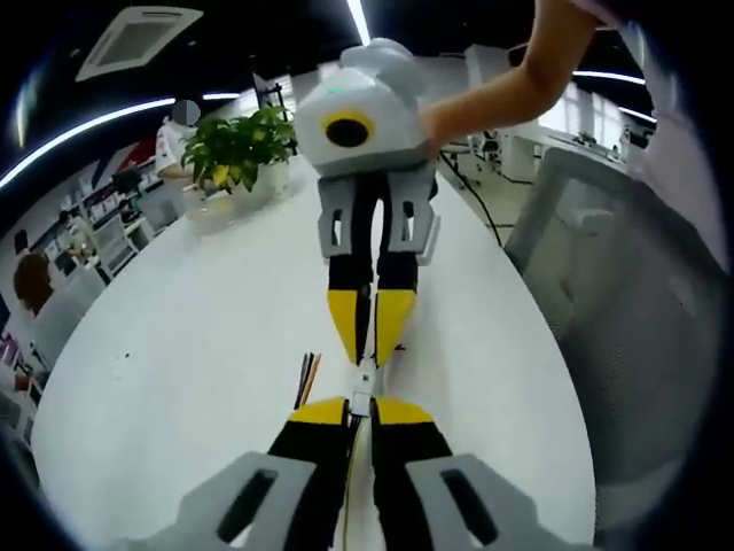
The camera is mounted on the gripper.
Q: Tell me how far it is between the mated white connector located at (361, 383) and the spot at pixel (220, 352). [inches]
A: About 7.9 inches.
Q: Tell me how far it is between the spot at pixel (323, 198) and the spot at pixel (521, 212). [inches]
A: About 11.1 inches.
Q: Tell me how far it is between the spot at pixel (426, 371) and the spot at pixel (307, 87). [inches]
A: About 233.6 inches.
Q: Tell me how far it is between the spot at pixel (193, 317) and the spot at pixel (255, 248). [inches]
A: About 7.3 inches.
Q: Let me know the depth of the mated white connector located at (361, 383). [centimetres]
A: About 12.9 centimetres.
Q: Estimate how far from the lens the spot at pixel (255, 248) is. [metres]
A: About 0.432 metres.
